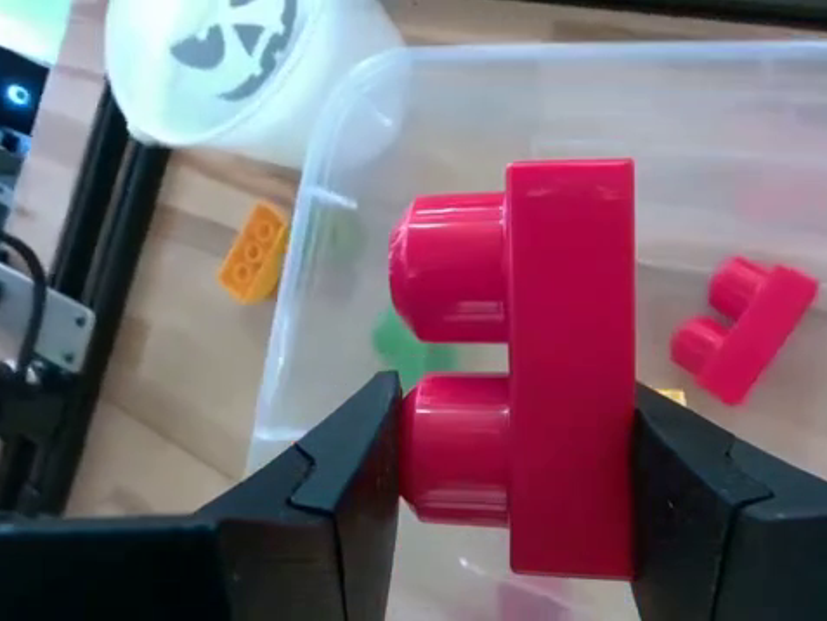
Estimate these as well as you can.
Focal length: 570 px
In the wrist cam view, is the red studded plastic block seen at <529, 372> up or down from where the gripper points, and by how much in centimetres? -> Approximately 1.7 cm up.
